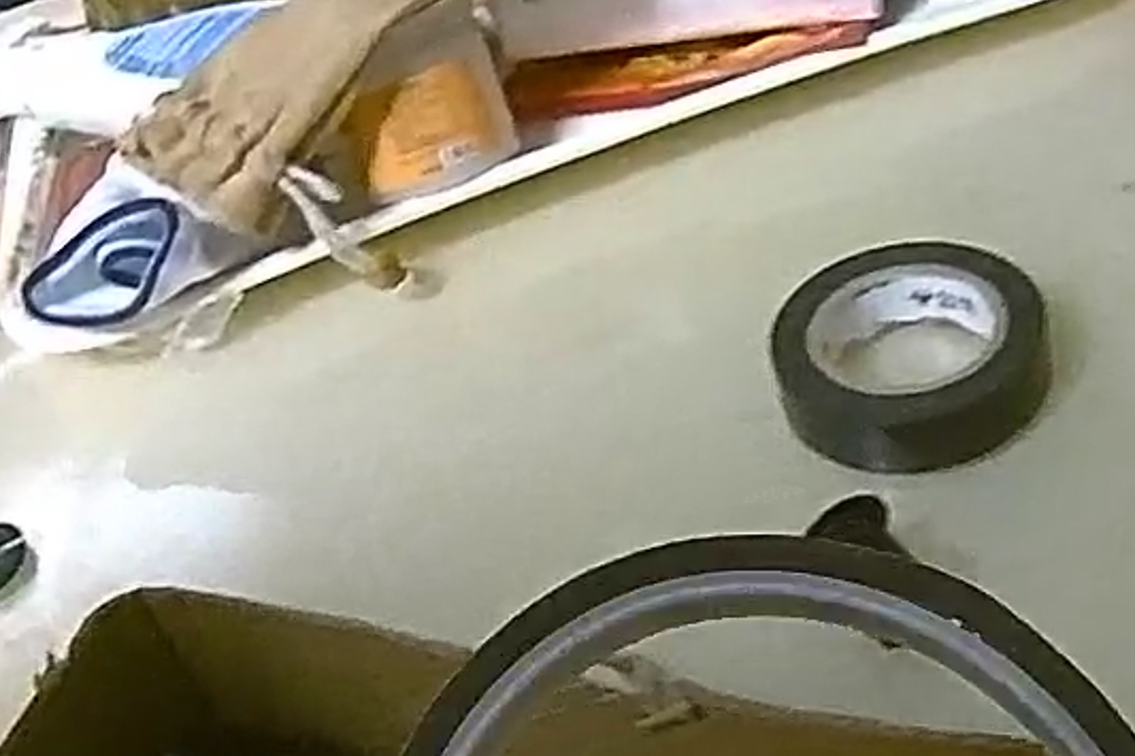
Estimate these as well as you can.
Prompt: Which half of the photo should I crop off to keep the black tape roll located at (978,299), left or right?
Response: left

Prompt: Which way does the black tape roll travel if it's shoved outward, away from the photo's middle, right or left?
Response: right

